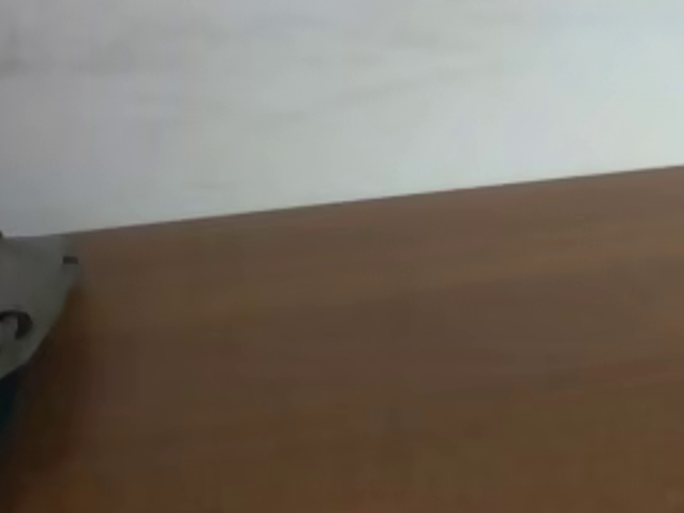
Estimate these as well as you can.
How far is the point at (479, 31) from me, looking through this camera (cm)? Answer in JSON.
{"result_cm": 58.2}
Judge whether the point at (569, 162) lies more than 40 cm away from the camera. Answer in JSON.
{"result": true}
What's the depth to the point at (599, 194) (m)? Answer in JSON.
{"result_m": 0.597}
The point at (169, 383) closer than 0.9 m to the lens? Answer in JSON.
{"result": true}
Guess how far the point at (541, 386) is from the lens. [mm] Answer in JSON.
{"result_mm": 400}
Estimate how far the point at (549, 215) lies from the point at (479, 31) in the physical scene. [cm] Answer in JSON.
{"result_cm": 14.0}
